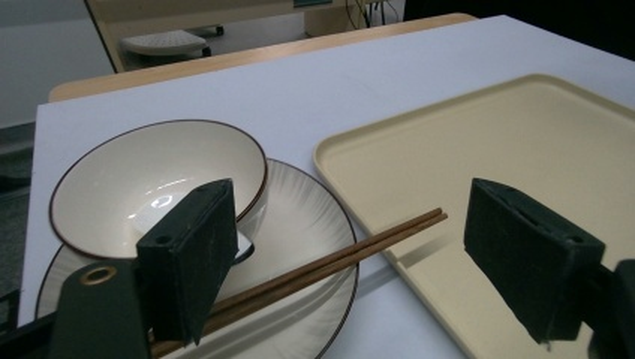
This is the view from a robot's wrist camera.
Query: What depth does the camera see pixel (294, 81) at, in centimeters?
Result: 42.2 cm
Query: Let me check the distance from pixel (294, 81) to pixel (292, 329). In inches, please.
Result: 12.5 in
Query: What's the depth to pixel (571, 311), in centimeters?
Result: 6.8 cm
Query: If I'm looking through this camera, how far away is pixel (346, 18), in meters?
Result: 1.718 m
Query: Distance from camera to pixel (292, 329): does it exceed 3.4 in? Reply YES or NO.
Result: YES
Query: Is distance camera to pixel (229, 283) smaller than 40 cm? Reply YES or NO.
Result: YES
